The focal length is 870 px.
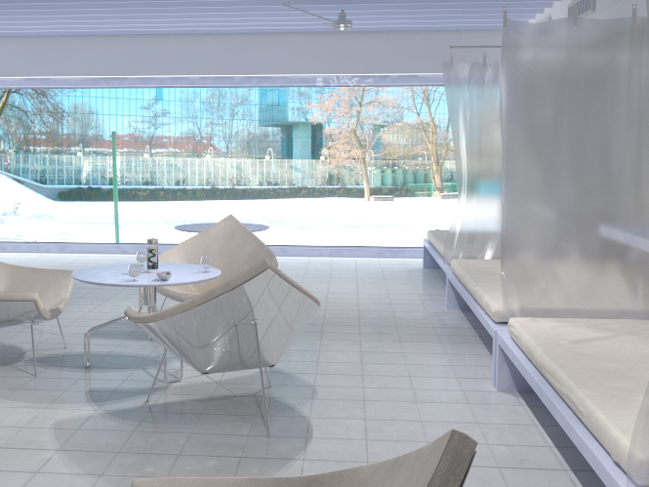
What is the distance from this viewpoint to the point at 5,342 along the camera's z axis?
17.5ft

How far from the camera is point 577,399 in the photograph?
304 centimetres

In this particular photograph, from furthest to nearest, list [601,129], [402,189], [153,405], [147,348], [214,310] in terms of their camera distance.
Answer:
[402,189] > [147,348] > [601,129] > [153,405] > [214,310]

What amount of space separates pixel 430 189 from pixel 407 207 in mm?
370

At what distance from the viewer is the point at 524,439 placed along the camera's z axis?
12.3 feet

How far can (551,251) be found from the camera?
175 inches

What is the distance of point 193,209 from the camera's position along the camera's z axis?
11313mm

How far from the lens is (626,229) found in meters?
4.45

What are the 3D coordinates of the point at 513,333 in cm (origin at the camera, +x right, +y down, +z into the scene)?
(88, 42, 416)

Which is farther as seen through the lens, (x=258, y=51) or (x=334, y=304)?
(x=258, y=51)

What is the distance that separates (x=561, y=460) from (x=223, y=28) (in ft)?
22.5

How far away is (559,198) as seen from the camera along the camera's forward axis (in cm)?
442

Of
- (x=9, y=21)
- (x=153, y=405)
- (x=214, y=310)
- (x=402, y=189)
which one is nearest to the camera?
(x=214, y=310)

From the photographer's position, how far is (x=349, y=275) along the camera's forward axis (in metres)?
8.31

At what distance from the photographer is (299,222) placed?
37.0 ft

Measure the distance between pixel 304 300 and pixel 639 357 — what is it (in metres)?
1.39

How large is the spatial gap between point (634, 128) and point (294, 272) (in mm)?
4557

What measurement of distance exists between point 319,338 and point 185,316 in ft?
6.67

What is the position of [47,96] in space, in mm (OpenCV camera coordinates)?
(-3675, -1956, 11196)

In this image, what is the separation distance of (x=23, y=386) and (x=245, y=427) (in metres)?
1.31

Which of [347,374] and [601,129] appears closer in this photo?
[601,129]

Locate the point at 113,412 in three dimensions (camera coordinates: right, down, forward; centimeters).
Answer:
(-98, 79, 398)
